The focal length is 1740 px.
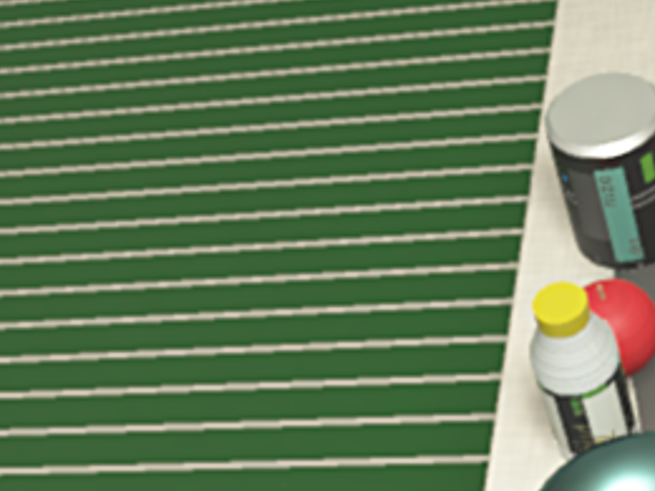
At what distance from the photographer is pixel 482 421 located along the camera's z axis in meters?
2.029

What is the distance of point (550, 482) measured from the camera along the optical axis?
967mm

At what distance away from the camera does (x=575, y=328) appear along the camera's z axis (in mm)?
927

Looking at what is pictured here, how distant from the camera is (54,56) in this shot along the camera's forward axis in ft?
9.084

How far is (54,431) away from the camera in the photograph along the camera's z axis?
221.4 cm

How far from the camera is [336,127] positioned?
8.081 ft

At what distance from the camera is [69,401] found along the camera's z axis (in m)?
2.242

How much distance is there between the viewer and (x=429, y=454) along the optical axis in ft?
6.625
